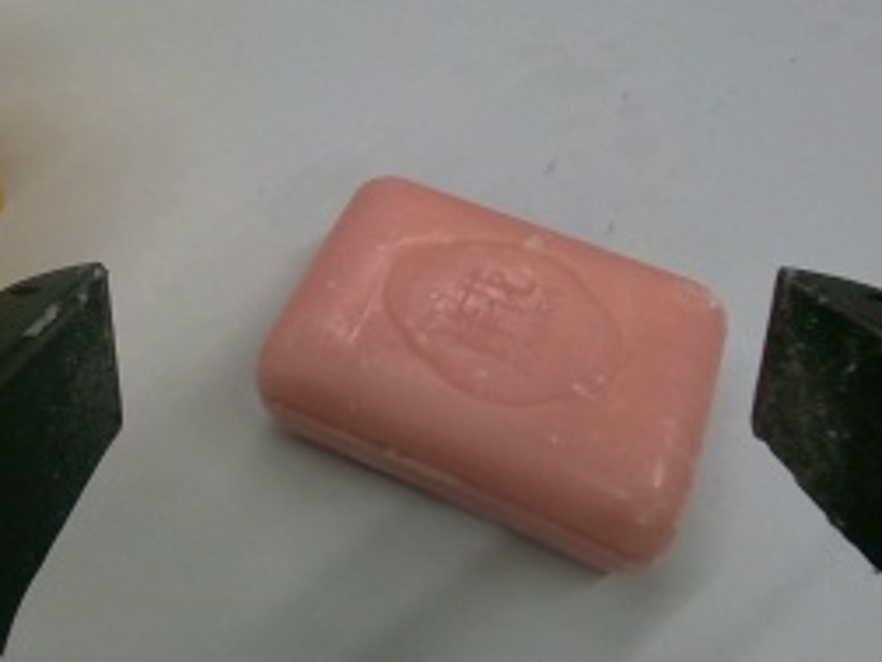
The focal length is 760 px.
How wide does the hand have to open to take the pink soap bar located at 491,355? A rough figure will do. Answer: about 5 cm
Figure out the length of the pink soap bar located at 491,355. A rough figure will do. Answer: about 7 cm
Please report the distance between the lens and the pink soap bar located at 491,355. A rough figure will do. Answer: about 13 cm
